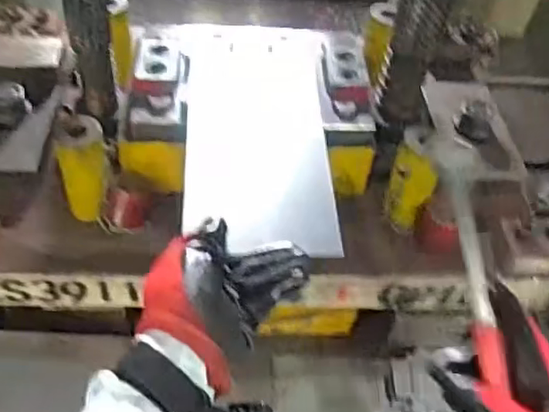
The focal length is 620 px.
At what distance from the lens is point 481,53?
31.72 inches

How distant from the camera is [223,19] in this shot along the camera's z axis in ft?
4.874

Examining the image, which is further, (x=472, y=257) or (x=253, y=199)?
(x=253, y=199)

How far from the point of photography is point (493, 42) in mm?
803

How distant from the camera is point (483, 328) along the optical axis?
1.263ft

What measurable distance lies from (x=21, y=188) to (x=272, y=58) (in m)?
0.283

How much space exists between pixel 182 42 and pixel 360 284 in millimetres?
299

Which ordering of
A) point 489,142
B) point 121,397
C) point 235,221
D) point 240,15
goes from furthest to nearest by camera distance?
point 240,15 → point 489,142 → point 235,221 → point 121,397

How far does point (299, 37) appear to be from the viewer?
654 mm

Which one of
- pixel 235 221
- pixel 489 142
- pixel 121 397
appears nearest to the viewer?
pixel 121 397

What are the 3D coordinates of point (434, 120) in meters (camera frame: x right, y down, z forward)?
(0.172, -0.092, 0.671)

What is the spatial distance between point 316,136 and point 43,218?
0.264m

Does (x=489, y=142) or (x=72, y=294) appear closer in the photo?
(x=72, y=294)

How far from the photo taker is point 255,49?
0.633 meters

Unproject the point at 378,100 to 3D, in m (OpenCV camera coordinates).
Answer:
(0.107, -0.109, 0.639)

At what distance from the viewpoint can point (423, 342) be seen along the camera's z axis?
610mm

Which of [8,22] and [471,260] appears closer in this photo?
[471,260]

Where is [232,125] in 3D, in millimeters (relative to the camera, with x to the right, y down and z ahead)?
(-39, -73, 557)

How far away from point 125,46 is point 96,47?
11.8 cm

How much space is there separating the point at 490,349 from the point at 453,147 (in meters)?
0.141

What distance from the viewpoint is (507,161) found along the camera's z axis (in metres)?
0.644

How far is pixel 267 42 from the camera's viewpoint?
64.5 centimetres

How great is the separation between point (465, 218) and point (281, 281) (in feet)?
0.433
